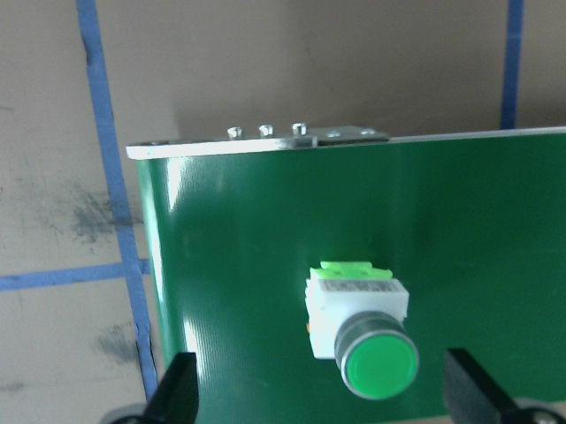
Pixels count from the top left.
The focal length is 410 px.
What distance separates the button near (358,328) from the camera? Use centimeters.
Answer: The button near (358,328) sits about 16.4 cm away.
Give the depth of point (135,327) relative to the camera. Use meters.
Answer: It's about 0.270 m away.
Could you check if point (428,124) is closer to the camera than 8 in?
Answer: No
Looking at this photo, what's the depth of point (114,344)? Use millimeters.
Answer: It's roughly 272 mm from the lens.
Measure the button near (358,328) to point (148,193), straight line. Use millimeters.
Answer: Estimated: 106 mm.
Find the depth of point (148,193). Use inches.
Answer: Maybe 7.1 in.
